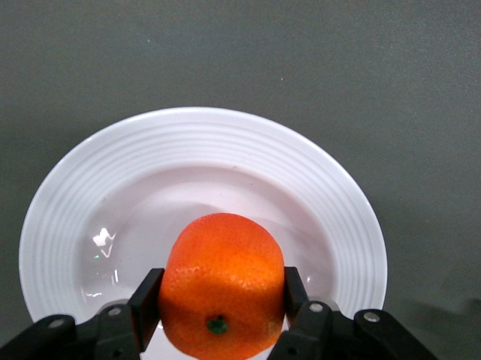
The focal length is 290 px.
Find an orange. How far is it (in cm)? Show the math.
Position in the image: (221, 304)
Endpoints: (161, 286), (283, 286)
Size in pixels = 283 - 161 = 122 px
Actual size ~ 5.6 cm
Depth = focal length * actual size / size in pixels = 290 * 5.6 / 122 = 13.3 cm
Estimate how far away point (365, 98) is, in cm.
17.7
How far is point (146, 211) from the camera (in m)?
0.189
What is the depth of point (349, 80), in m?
0.173
